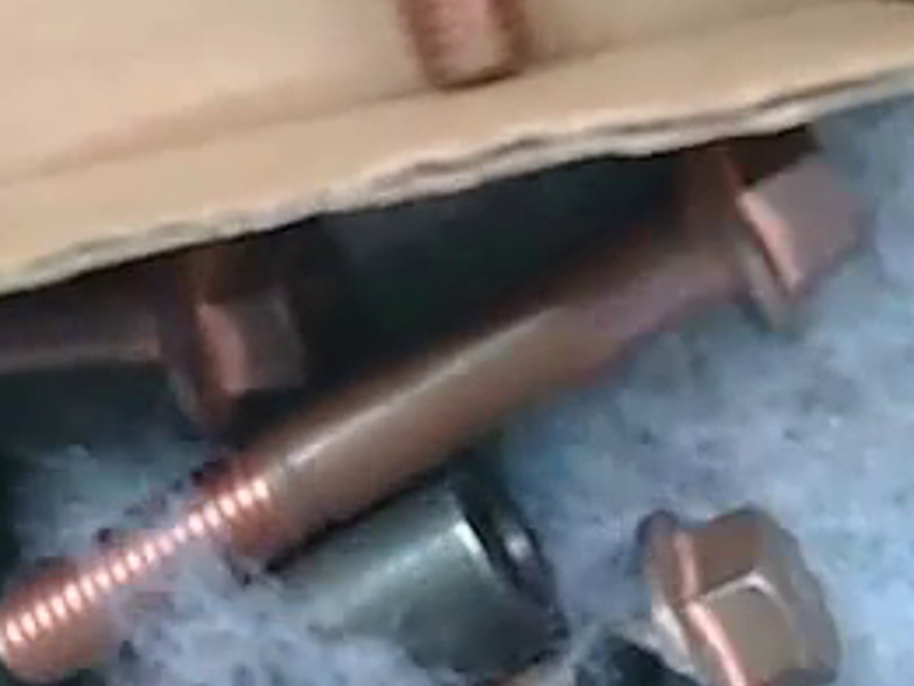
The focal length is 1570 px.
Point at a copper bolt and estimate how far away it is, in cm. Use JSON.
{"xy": [765, 222], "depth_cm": 10.8}
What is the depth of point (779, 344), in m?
0.120
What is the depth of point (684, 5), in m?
0.112
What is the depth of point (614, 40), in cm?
11.4
